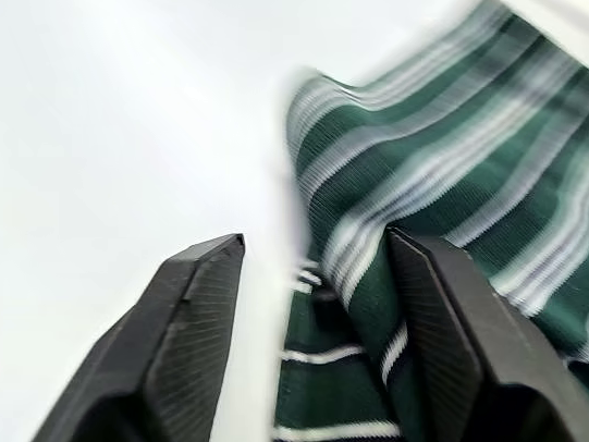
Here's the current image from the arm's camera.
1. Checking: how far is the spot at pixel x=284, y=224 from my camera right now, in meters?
roughly 0.110 m
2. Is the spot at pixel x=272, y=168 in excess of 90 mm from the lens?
yes
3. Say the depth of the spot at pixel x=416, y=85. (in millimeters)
roughly 122 mm
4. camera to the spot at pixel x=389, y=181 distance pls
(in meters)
roughly 0.095 m
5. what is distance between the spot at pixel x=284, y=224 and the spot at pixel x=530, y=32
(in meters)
roughly 0.124 m
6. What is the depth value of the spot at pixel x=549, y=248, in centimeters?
roughly 9.4 cm
